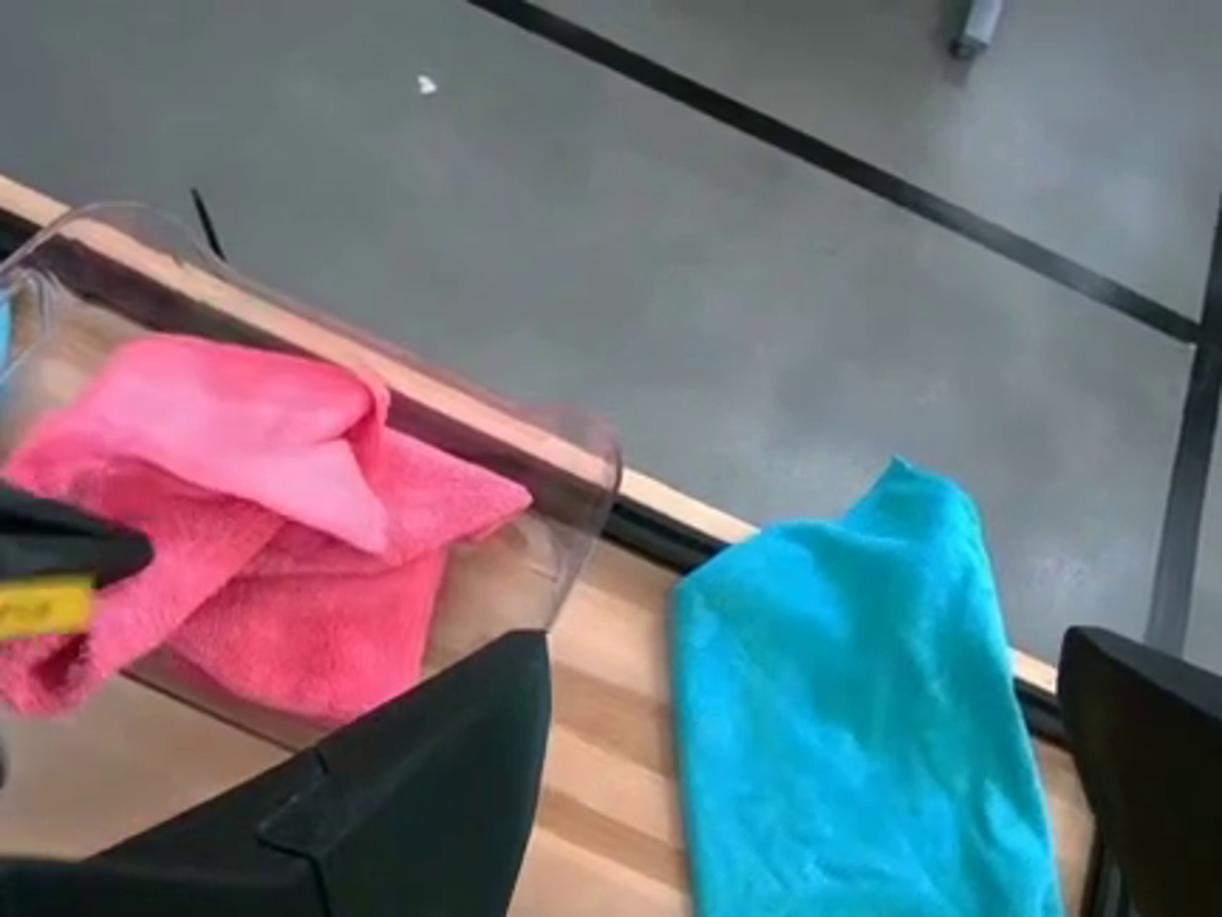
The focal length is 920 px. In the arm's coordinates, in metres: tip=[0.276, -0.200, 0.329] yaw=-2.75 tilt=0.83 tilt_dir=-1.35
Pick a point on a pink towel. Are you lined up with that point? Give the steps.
Pink towel: pixel (224, 448)
Going straight down, the gripper lands at: (606, 882)
Error right in the image ≈ -0.181 m
Error up in the image ≈ 0.165 m
Image right, in the arm's axes = (cos(yaw), sin(yaw)) = (cos(-2.75), sin(-2.75)) = (-0.924, -0.382)
Image up, in the arm's axes = (-sin(yaw), cos(yaw)) = (0.382, -0.924)
Move = error right × image right + error up × image up = -0.181 × (-0.924, -0.382) + 0.165 × (0.382, -0.924) = (0.230, -0.083) m
Goal = tip + move = (0.276, -0.200) + (0.230, -0.083) = (0.506, -0.283) m
Length of the move = √(0.230² + (-0.083)²) = 0.245 m
Lined up (within 0.02 m)? 0.245 ≥ 0.02, so no
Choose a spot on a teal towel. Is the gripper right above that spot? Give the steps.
Teal towel: pixel (878, 909)
Going straight down, the gripper lands at: (606, 882)
Error right in the image ≈ 0.126 m
Error up in the image ≈ -0.010 m
Image right, in the arm's axes = (cos(yaw), sin(yaw)) = (cos(-2.75), sin(-2.75)) = (-0.924, -0.382)
Image up, in the arm's axes = (-sin(yaw), cos(yaw)) = (0.382, -0.924)
Move = error right × image right + error up × image up = 0.126 × (-0.924, -0.382) + (-0.010) × (0.382, -0.924) = (-0.120, -0.039) m
Goal = tip + move = (0.276, -0.200) + (-0.120, -0.039) = (0.156, -0.239) m
Length of the move = √((-0.120)² + (-0.039)²) = 0.126 m
Lined up (within 0.02 m)? 0.126 ≥ 0.02, so no
